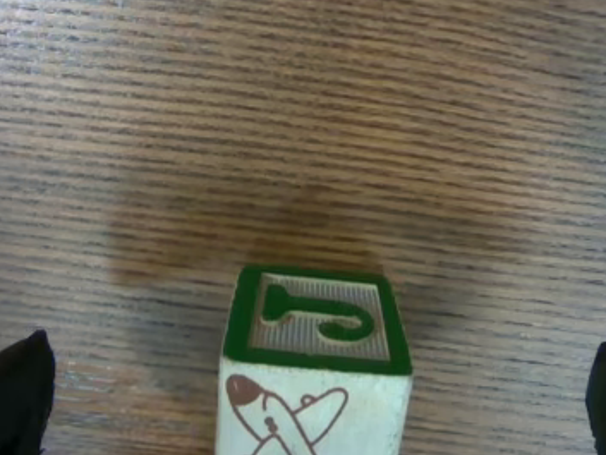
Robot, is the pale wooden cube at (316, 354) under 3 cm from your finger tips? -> yes
